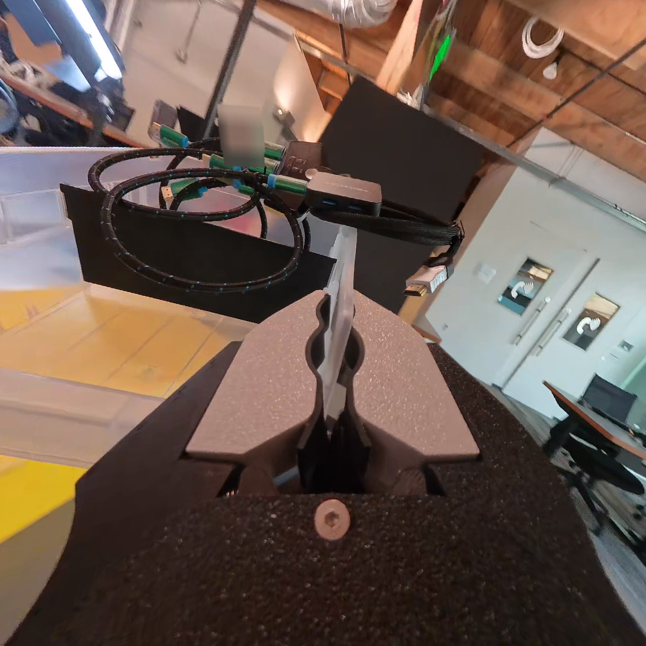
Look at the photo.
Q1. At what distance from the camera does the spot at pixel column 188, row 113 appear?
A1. 1.63 m.

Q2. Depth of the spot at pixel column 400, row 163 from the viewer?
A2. 0.54 m.

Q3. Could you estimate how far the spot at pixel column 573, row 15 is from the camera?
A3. 2.08 m.

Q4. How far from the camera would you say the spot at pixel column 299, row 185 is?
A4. 0.24 m.

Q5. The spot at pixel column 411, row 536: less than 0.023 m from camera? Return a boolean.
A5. False

